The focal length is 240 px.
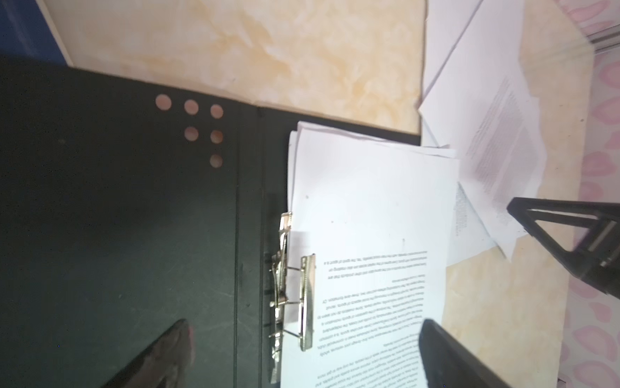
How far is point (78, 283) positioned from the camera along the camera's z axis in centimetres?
12.0

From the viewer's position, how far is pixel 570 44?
46.0cm

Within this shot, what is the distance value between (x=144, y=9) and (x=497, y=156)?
0.422 m

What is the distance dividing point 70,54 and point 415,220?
29.3cm

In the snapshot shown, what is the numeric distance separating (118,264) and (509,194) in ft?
1.571

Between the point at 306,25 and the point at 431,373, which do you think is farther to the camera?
the point at 306,25

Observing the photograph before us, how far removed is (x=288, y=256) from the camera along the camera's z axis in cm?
18.3

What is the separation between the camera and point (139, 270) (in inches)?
5.26

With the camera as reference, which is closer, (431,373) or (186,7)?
(431,373)

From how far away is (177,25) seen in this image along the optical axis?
5.73 inches

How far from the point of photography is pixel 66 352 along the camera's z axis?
119 millimetres

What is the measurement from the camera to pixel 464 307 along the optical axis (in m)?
0.328

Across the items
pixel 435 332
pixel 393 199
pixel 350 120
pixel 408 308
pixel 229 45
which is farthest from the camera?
pixel 408 308

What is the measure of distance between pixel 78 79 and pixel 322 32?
16.5 cm

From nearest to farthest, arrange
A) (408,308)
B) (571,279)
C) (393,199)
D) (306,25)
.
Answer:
(306,25) → (393,199) → (408,308) → (571,279)

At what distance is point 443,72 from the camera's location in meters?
0.273

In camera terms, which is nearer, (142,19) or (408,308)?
(142,19)

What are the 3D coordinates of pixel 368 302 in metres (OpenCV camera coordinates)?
(0.058, 0.100, 0.232)

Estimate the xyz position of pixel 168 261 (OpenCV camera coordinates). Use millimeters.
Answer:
(-86, 39, 141)

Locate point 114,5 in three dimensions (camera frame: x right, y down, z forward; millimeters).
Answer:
(-109, -98, 130)

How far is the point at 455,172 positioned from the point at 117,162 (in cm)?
32.8

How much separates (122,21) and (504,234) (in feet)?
1.610

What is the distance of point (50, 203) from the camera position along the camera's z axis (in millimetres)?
112
